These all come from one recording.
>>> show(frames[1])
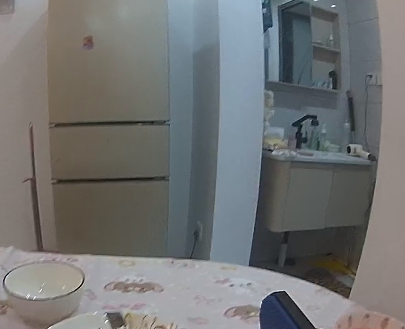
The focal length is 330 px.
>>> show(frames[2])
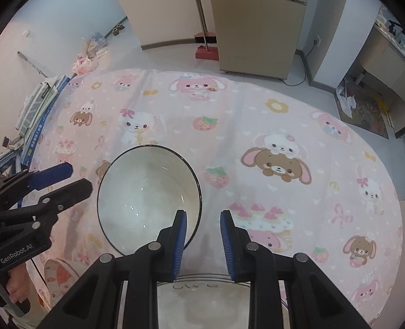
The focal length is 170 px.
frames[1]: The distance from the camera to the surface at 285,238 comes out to 2.20 metres.
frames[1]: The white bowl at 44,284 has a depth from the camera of 0.43 metres.
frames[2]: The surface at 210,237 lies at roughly 0.18 metres from the camera.
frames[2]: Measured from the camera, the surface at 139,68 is 1.33 metres away.
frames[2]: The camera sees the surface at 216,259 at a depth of 0.17 metres.
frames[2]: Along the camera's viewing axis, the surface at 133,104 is 0.25 metres out.
